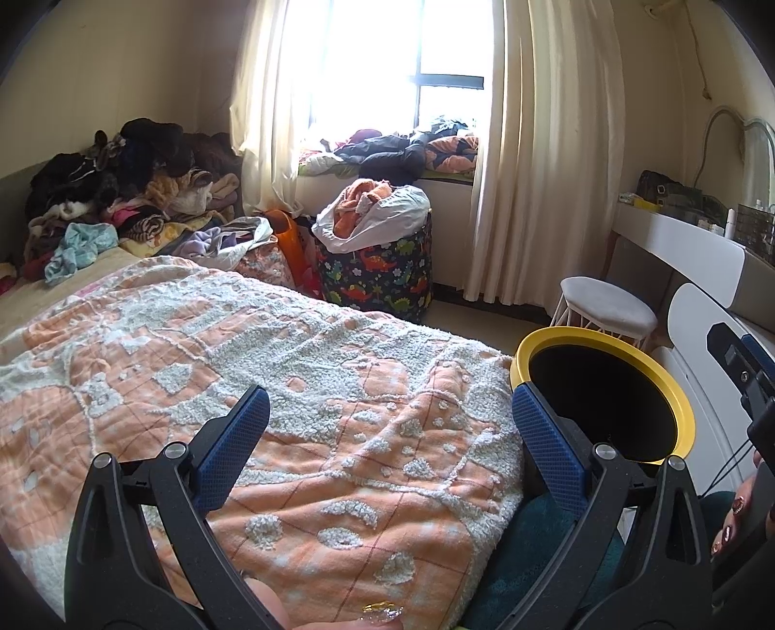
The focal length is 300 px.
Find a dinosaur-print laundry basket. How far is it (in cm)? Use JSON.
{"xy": [388, 278], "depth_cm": 120.7}
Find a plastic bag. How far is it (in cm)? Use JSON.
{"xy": [399, 215], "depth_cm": 111.0}
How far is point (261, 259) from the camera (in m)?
1.323
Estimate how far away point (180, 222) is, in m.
1.318
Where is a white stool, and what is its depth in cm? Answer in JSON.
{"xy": [604, 307], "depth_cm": 67.8}
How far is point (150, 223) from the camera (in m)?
1.147
